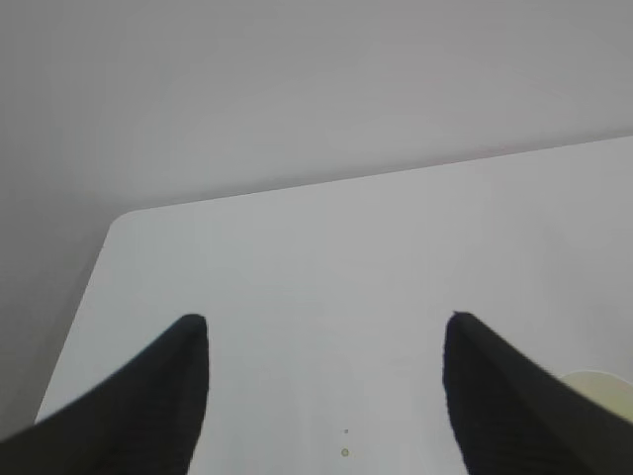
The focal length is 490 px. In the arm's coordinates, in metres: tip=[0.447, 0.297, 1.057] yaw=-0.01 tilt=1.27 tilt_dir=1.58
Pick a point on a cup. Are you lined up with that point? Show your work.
Cup: at (605, 388)
Where the gripper would land if lowered straight down: below the image
Offset right in the image ≈ 0.179 m
Offset up in the image ≈ 0.121 m
Image right, in the arm's axes = (cos(yaw), sin(yaw)) = (cos(-0.01), sin(-0.01)) = (1.000, -0.010)
Image up, in the arm's axes = (-sin(yaw), cos(yaw)) = (0.010, 1.000)
Move = offset right × image right + offset up × image up = 0.179 × (1.000, -0.010) + 0.121 × (0.010, 1.000) = (0.180, 0.119) m
Goal = tip + move = (0.447, 0.297) + (0.180, 0.119) = (0.627, 0.416) m
Length of the move = √(0.180² + 0.119²) = 0.216 m
Lined up (within 0.02 m)? 0.216 ≥ 0.02, so no
